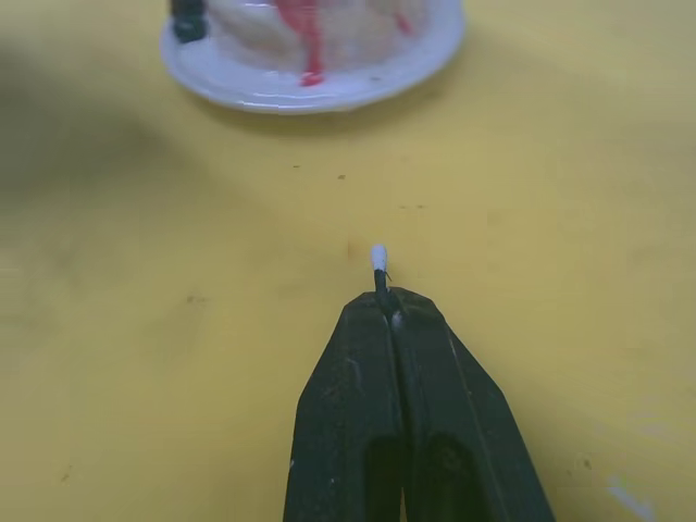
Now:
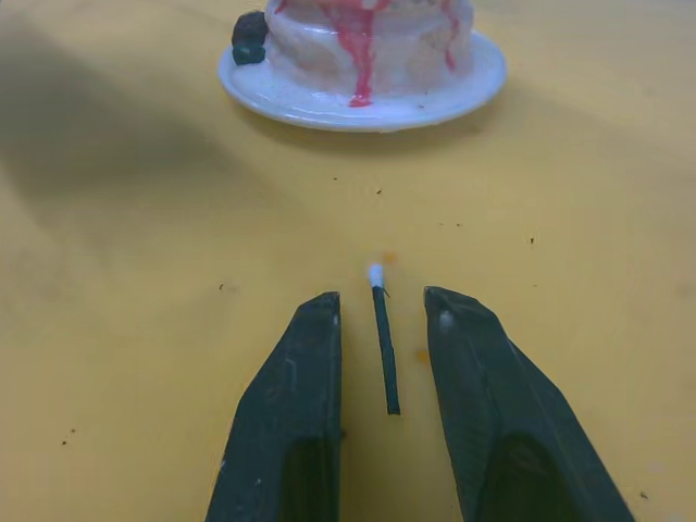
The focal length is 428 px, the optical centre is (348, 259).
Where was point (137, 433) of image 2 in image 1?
[126, 457]
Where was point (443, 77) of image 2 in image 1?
[397, 44]
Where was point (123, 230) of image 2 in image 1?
[85, 246]
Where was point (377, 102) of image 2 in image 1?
[331, 79]
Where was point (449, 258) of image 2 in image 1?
[413, 244]
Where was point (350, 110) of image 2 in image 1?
[304, 90]
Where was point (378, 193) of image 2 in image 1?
[341, 177]
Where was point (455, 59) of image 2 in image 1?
[408, 22]
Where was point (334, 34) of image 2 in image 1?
[276, 8]
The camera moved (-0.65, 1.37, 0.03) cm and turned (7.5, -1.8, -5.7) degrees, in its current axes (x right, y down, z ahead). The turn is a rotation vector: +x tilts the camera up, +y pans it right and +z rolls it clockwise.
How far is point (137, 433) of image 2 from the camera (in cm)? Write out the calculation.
Match in image 1: (126, 457)
Lens distortion: small
Without the rotation = (126, 457) rotated by (-7.5, 1.8, 5.7) degrees = (106, 501)
Parallax in y = 501 - 433 = 68 px
Pixels from centre = 501 - 259 = 242 px
Depth = (focal length * move down - pixels from centre * move ahead) / parallax = (428 * 1.37 - 242 * 0.03) / 68 = (586.36 - 7.26) / 68 = 579.1 / 68 = 8.5 cm
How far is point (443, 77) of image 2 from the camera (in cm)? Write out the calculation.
Match in image 1: (397, 44)
Lens distortion: small
Without the rotation = (397, 44) rotated by (-7.5, 1.8, 5.7) degrees = (425, 115)
Parallax in y = 115 - 77 = 38 px
Pixels from centre = 115 - 259 = -144 px
Depth = (focal length * move down - pixels from centre * move ahead) / parallax = (428 * 1.37 - (-144) * 0.03) / 38 = (586.36 - (-4.32)) / 38 = 590.68 / 38 = 15.5 cm
